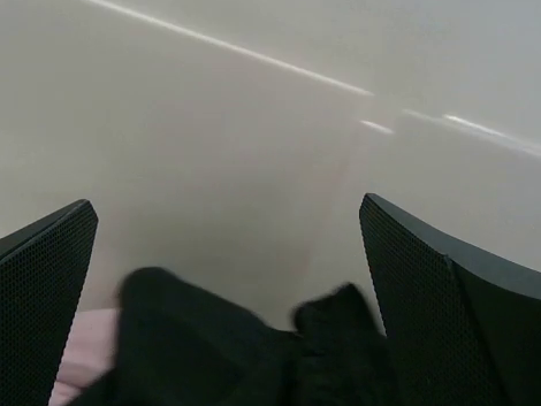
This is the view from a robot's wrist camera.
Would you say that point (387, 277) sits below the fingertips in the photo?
Yes
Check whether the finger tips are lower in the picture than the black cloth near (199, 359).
No
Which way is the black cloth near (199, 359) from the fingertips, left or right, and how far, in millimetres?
Left: 34 mm
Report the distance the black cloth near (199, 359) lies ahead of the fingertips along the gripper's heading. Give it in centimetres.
About 4.3 cm
